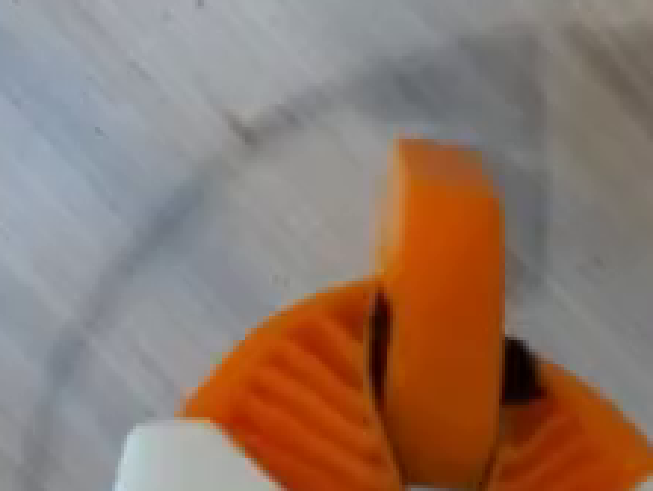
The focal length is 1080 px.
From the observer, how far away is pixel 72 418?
0.301 m

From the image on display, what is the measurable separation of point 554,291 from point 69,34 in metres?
0.139

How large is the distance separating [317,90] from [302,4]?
2.1cm

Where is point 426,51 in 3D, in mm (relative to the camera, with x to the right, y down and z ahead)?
(25, -48, 268)

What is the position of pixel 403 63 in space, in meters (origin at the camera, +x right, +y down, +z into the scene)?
(0.019, -0.045, 0.269)

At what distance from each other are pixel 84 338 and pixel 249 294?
0.155 feet

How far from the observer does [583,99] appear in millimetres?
264

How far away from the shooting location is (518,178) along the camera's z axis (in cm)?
26.9

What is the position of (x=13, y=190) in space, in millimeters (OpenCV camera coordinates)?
(-81, -14, 291)

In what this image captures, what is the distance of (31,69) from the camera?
0.932 ft

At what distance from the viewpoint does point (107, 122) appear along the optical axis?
0.284m

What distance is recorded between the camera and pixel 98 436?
301 millimetres

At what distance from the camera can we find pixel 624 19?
259 mm

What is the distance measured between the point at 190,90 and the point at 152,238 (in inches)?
1.57

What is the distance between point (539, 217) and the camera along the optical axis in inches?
10.66

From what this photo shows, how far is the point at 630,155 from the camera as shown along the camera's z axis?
264mm

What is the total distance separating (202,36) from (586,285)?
0.115m
